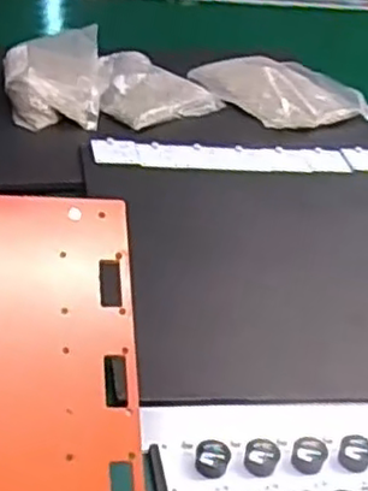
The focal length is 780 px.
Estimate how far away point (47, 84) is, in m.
0.892
